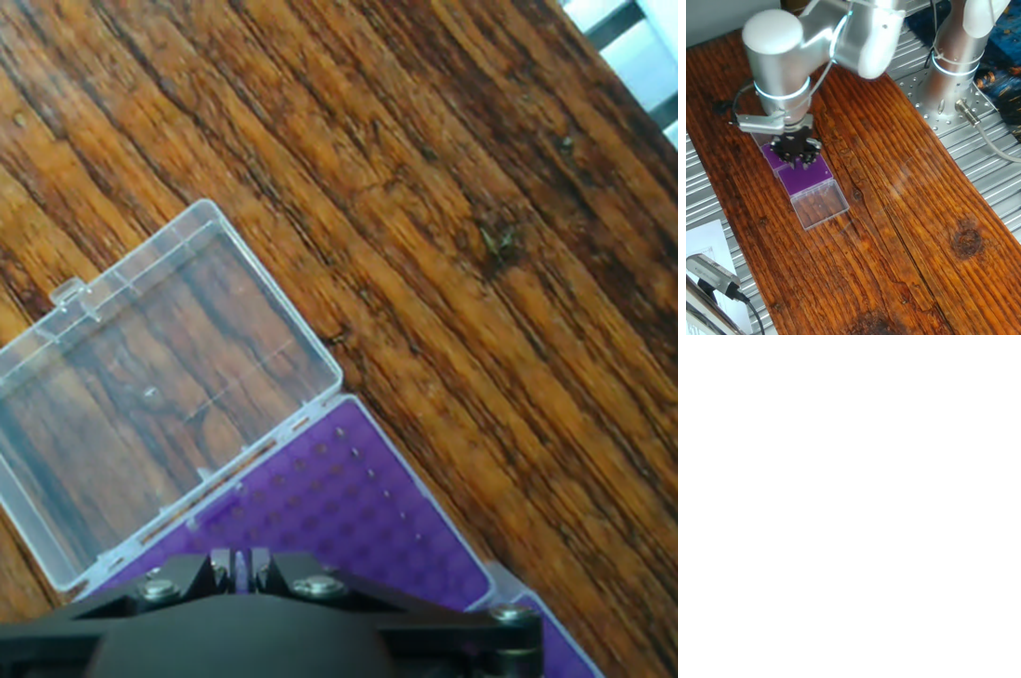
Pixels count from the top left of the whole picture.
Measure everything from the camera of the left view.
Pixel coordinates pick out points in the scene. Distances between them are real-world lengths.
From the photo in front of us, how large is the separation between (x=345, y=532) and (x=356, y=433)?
1.31 inches

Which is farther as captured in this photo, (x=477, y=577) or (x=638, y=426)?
(x=638, y=426)

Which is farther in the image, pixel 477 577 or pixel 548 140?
pixel 548 140

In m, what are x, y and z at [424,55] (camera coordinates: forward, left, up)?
(0.338, -0.033, 0.111)

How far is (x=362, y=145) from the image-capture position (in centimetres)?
33.7

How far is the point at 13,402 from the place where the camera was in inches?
12.72

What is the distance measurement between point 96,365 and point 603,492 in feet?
0.667

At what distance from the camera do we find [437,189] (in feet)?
1.112

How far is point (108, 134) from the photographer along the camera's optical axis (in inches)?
12.94

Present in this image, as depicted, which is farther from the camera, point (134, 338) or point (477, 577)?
point (134, 338)

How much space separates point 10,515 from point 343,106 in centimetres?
20.1

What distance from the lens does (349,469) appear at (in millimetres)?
291

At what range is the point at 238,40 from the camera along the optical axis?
1.093 feet

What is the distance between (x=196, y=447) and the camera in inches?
13.01

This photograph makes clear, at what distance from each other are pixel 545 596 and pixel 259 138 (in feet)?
0.690

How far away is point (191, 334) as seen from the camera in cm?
33.0

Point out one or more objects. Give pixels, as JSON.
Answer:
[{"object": "clear lid", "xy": [142, 387]}]

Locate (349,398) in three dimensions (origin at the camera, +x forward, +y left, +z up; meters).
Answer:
(0.292, -0.003, -0.020)
